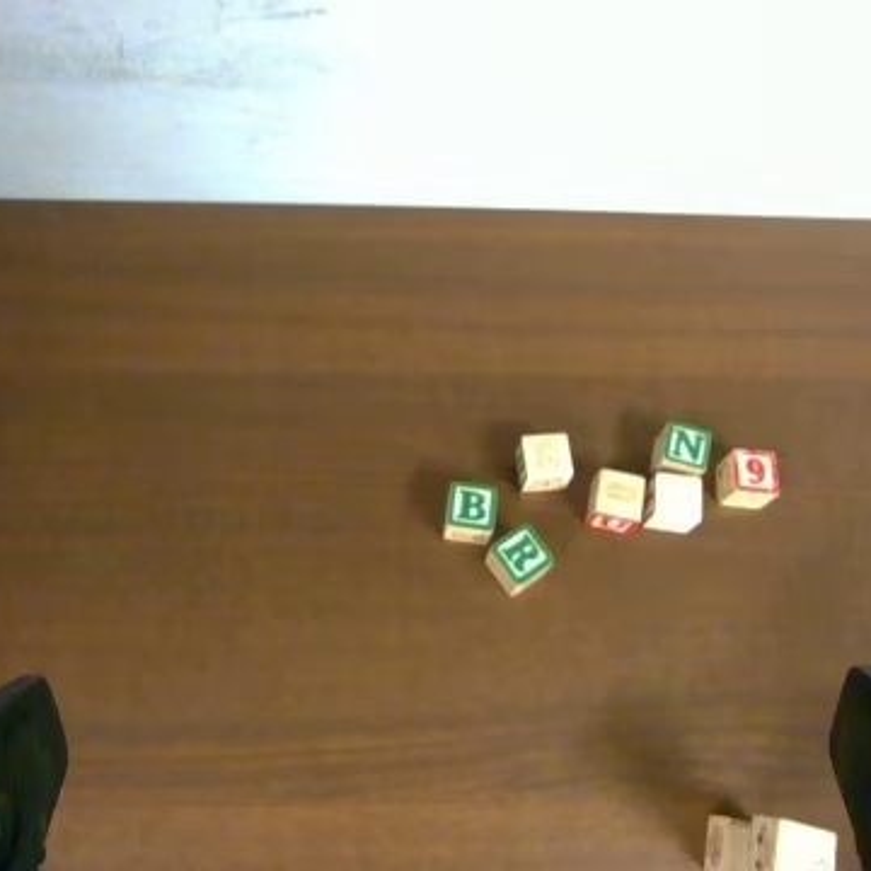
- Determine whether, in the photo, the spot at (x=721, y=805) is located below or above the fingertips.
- The spot at (x=721, y=805) appears below the fingertips in the photo.
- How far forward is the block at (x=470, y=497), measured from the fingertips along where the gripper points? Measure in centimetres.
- 35.8 cm or so.
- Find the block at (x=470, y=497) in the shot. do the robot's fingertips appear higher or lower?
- The robot's fingertips are lower in the shot.
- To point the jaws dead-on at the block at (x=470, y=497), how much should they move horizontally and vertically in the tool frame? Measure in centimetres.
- It's 0.9 cm to the right and 17.9 cm down.
